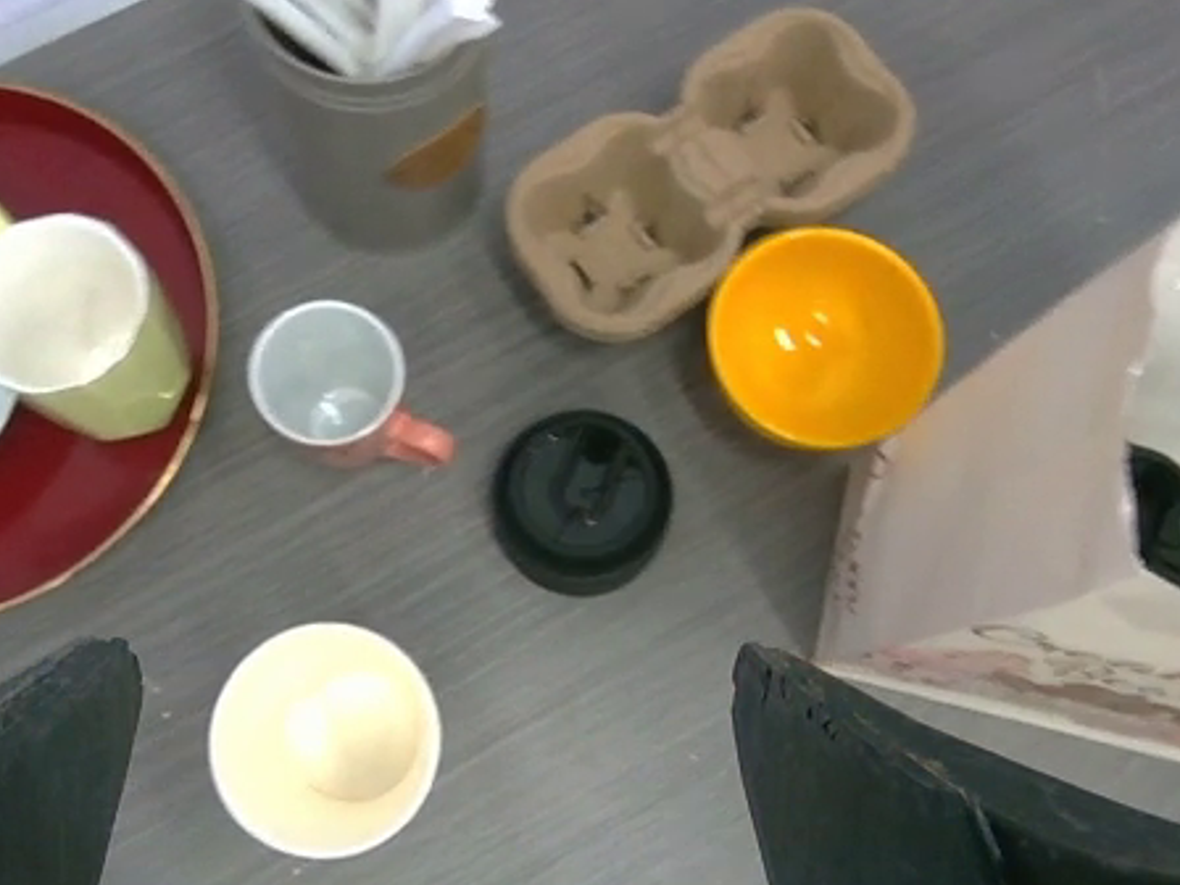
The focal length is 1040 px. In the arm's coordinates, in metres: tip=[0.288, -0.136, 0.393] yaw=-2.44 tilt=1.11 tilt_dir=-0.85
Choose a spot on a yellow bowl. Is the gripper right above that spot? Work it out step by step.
Yellow bowl: at (825, 333)
Spot straight below the gripper: (468, 745)
Gap right in the image ~ 0.184 m
Gap up in the image ~ 0.205 m
Image right, in the arm's axes = (cos(yaw), sin(yaw)) = (cos(-2.44), sin(-2.44)) = (-0.764, -0.645)
Image up, in the arm's axes = (-sin(yaw), cos(yaw)) = (0.645, -0.764)
Move = gap right * image right + gap up * image up = 0.184 * (-0.764, -0.645) + 0.205 * (0.645, -0.764) = (-0.008, -0.275) m
Goal = tip + move = (0.288, -0.136) + (-0.008, -0.275) = (0.280, -0.411) m
Distance to move = sqrt((-0.008)**2 + (-0.275)**2) = 0.275 m
Lined up (within 0.02 m)? 0.275 >= 0.02, so no
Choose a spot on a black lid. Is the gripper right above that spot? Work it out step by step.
Black lid: at (586, 496)
Spot straight below the gripper: (468, 745)
Gap right in the image ~ 0.058 m
Gap up in the image ~ 0.118 m
Image right, in the arm's axes = (cos(yaw), sin(yaw)) = (cos(-2.44), sin(-2.44)) = (-0.764, -0.645)
Image up, in the arm's axes = (-sin(yaw), cos(yaw)) = (0.645, -0.764)
Move = gap right * image right + gap up * image up = 0.058 * (-0.764, -0.645) + 0.118 * (0.645, -0.764) = (0.032, -0.128) m
Goal = tip + move = (0.288, -0.136) + (0.032, -0.128) = (0.320, -0.264) m
Distance to move = sqrt(0.032**2 + (-0.128)**2) = 0.132 m
Lined up (within 0.02 m)? 0.132 >= 0.02, so no
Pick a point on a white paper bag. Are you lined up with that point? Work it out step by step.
White paper bag: at (989, 588)
Spot straight below the gripper: (468, 745)
Gap right in the image ~ 0.175 m
Gap up in the image ~ 0.045 m
Image right, in the arm's axes = (cos(yaw), sin(yaw)) = (cos(-2.44), sin(-2.44)) = (-0.764, -0.645)
Image up, in the arm's axes = (-sin(yaw), cos(yaw)) = (0.645, -0.764)
Move = gap right * image right + gap up * image up = 0.175 * (-0.764, -0.645) + 0.045 * (0.645, -0.764) = (-0.105, -0.147) m
Goal = tip + move = (0.288, -0.136) + (-0.105, -0.147) = (0.183, -0.283) m
Distance to move = sqrt((-0.105)**2 + (-0.147)**2) = 0.181 m
Lined up (within 0.02 m)? 0.181 >= 0.02, so no
